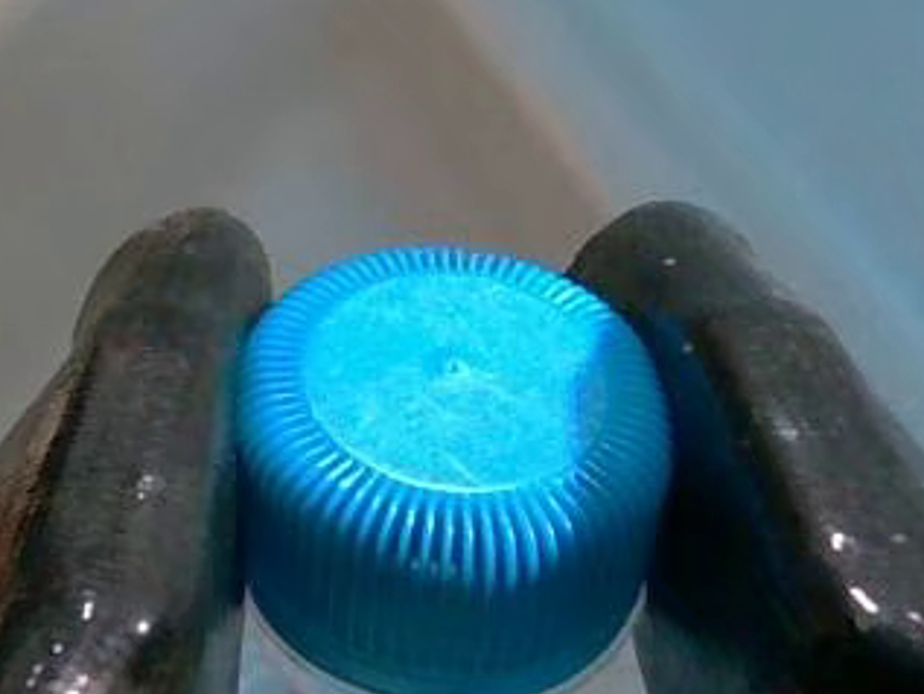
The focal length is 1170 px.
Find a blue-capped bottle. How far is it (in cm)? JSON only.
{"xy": [456, 453], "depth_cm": 7.4}
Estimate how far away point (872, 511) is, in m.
0.063
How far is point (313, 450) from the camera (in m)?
0.074
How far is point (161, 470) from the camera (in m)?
0.067
